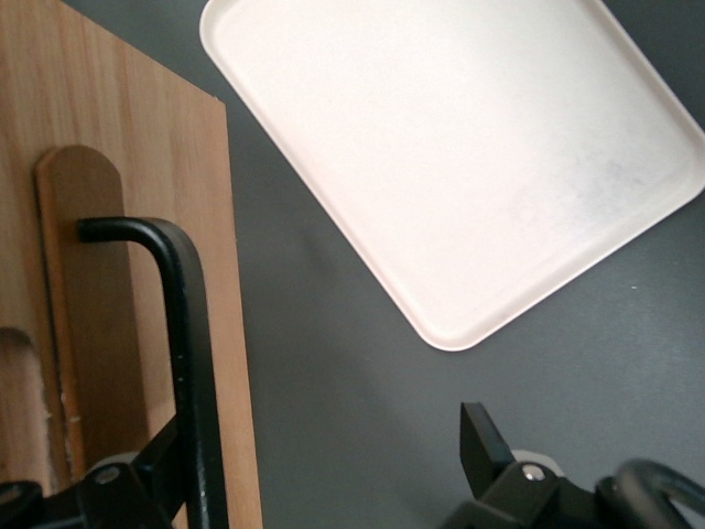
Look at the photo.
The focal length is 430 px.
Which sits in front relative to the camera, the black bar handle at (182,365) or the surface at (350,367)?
black bar handle at (182,365)
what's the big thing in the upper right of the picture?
it's a white rectangular tray with rounded corners.
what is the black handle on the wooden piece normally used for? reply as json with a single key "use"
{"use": "gripping to pull or move the thing it's attached to"}
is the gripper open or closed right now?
it looks open
